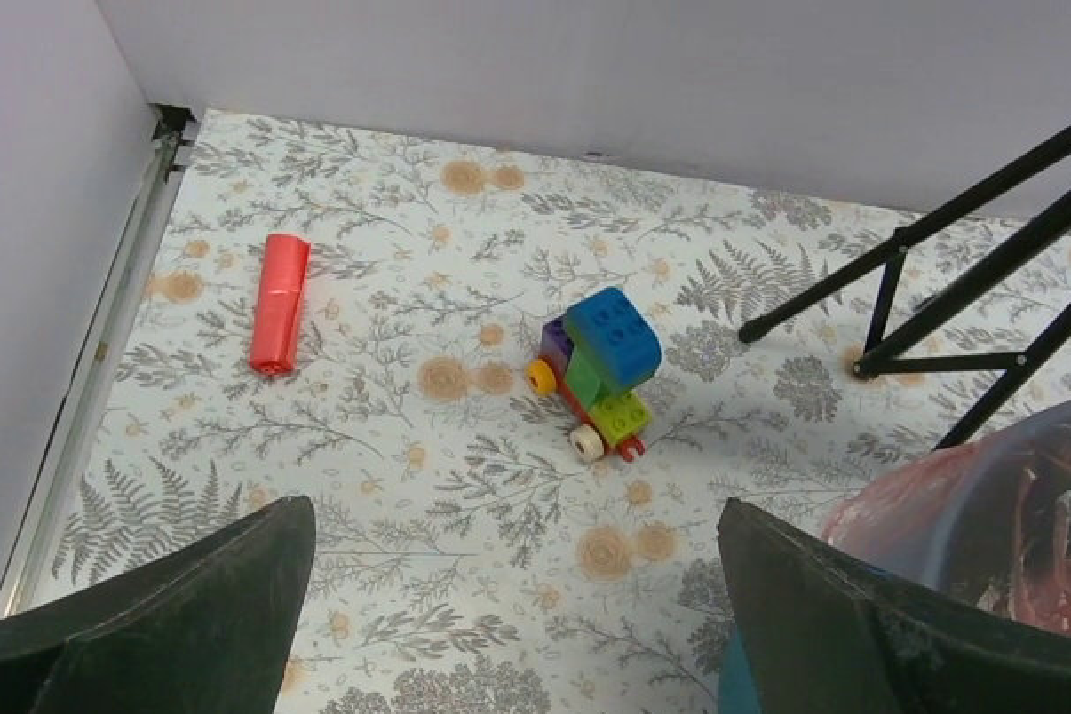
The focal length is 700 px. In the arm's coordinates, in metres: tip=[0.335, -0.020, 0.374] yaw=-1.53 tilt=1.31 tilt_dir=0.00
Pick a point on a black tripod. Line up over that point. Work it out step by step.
Black tripod: at (983, 276)
Spot straight below the gripper: (451, 675)
Error right in the image ≈ 0.326 m
Error up in the image ≈ 0.234 m
Image right, in the arm's axes = (cos(yaw), sin(yaw)) = (cos(-1.53), sin(-1.53)) = (0.041, -0.999)
Image up, in the arm's axes = (-sin(yaw), cos(yaw)) = (0.999, 0.041)
Move = error right × image right + error up × image up = 0.326 × (0.041, -0.999) + 0.234 × (0.999, 0.041) = (0.247, -0.316) m
Target = tip + move = (0.335, -0.020) + (0.247, -0.316) = (0.582, -0.336) m
Distance to move = √(0.247² + (-0.316)²) = 0.401 m
Lined up already (within 0.02 m)? 0.401 ≥ 0.02, so no
